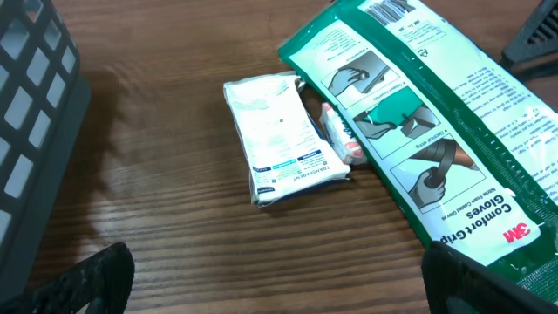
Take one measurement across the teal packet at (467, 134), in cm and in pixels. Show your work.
True size: about 12.9 cm
Opposite edges: (391, 193), (527, 89)
Size in the image = sqrt((527 - 391)^2 + (193 - 89)^2) = 171 px
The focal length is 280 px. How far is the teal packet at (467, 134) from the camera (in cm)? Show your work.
Distance from the camera = focal length * true size / size in the image = 280 * 12.9 / 171 = 21.1 cm
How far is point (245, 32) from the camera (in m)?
0.333
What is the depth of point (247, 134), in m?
0.229
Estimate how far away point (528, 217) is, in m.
0.182
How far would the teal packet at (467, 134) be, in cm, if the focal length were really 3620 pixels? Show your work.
Distance from the camera = focal length * true size / size in the image = 3620 * 12.9 / 171 = 273.1 cm
